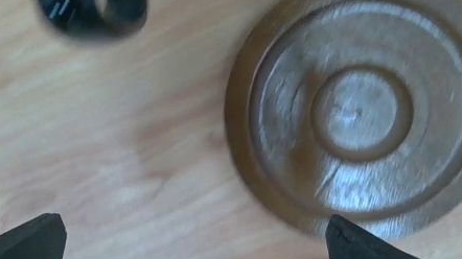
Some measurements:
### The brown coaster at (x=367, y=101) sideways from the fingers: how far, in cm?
Estimate: 7.2 centimeters right.

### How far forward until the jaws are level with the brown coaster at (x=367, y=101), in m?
Something like 0.060 meters.

